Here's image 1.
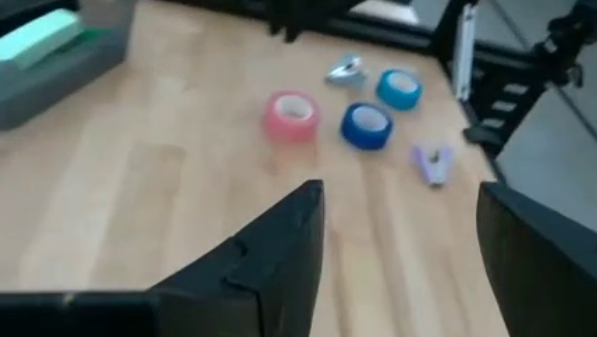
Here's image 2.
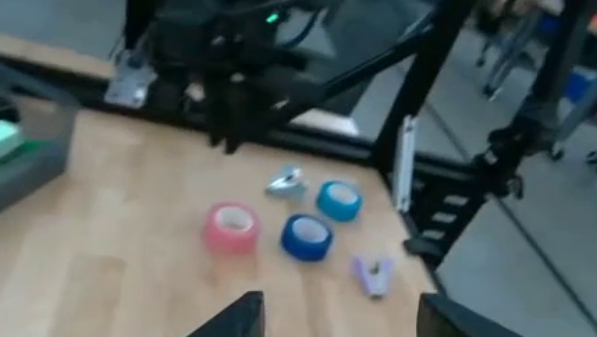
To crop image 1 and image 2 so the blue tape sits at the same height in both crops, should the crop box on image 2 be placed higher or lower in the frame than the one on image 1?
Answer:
lower
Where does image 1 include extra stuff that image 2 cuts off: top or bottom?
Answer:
bottom
